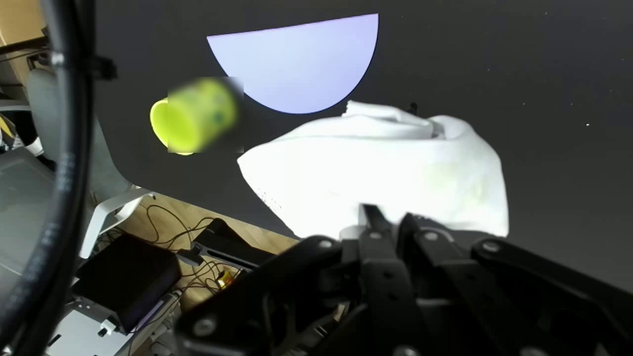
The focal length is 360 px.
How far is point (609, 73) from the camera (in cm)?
37.2
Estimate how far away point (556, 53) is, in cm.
38.0
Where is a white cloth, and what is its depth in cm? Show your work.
Location: (363, 157)
Endpoints: (241, 170), (501, 168)
Size in pixels = √((501 - 241)² + (170 - 168)²) = 260 px
Physical size ≈ 12.8 cm
Depth = focal length · physical size / size in pixels = 360 · 12.8 / 260 = 17.7 cm
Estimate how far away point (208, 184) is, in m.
0.72
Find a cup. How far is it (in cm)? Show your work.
Location: (194, 114)
Endpoints: (159, 138), (230, 90)
Size in pixels = √((230 - 159)² + (138 - 90)²) = 86 px
Physical size ≈ 13.2 cm
Depth = focal length · physical size / size in pixels = 360 · 13.2 / 86 = 55.3 cm
